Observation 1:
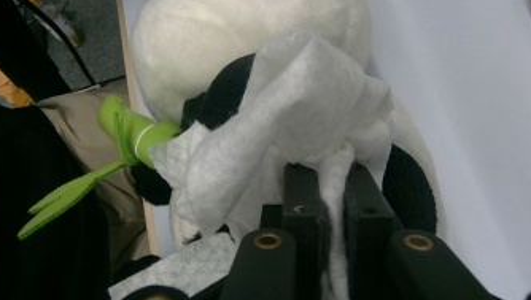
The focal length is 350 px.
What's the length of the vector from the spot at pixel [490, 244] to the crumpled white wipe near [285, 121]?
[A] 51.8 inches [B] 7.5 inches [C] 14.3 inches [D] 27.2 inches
[B]
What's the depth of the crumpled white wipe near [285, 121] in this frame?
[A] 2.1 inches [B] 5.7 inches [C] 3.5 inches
[C]
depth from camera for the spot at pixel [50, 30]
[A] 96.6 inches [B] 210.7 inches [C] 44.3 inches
[C]
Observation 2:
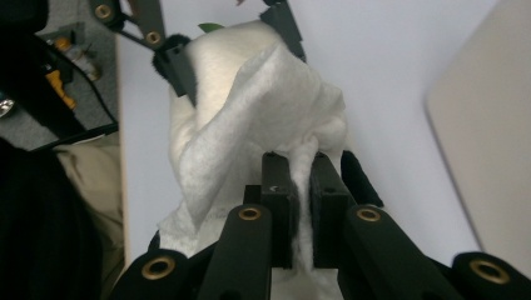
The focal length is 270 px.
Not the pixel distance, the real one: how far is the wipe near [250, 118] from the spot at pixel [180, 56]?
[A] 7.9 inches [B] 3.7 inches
[B]
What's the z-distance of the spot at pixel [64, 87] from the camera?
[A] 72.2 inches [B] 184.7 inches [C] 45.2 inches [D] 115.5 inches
[C]
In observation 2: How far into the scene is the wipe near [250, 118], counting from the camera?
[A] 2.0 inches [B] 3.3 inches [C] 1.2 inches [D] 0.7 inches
[B]
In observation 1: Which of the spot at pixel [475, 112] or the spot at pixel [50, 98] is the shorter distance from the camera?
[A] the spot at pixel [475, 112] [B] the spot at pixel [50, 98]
[A]
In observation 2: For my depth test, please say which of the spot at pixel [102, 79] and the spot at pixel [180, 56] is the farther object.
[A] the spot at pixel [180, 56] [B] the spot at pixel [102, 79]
[B]
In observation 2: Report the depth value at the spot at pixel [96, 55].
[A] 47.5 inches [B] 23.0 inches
[A]
